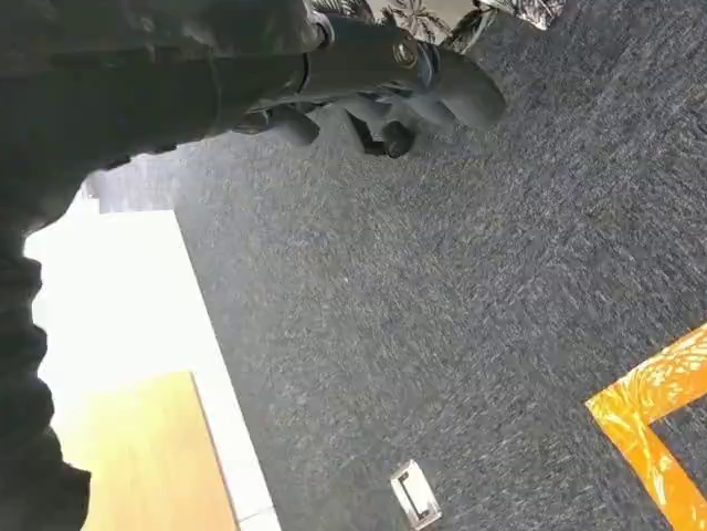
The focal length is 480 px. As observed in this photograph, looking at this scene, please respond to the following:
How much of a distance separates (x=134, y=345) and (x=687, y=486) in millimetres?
1873

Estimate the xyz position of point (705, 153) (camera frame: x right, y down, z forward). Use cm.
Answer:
(35.0, -11.2, 44.6)

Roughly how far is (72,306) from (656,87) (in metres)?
2.07

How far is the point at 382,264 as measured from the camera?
928 millimetres

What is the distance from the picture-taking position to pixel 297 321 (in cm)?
127.6

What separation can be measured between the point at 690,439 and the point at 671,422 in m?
0.03

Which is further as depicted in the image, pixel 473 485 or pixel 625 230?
pixel 473 485

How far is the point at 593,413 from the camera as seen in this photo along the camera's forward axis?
59.3 cm

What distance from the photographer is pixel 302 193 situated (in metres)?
1.15

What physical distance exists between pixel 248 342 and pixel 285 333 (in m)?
0.31

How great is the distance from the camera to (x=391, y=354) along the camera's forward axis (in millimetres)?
952

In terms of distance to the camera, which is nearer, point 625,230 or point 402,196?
point 625,230

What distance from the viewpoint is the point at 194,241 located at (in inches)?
75.58

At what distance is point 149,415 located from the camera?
1.77 meters

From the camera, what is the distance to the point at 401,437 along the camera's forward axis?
3.177ft

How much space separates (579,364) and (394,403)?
0.45 metres

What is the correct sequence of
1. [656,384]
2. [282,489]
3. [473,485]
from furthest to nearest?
[282,489] → [473,485] → [656,384]

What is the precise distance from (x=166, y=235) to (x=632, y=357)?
6.895ft

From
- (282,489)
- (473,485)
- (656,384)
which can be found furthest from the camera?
(282,489)

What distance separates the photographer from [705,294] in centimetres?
46.5

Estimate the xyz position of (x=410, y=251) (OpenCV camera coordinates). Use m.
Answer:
(0.104, -0.025, 0.853)

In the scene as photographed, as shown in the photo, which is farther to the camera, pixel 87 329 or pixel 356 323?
pixel 87 329

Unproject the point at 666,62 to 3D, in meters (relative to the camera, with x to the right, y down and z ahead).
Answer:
(0.322, -0.209, 0.464)
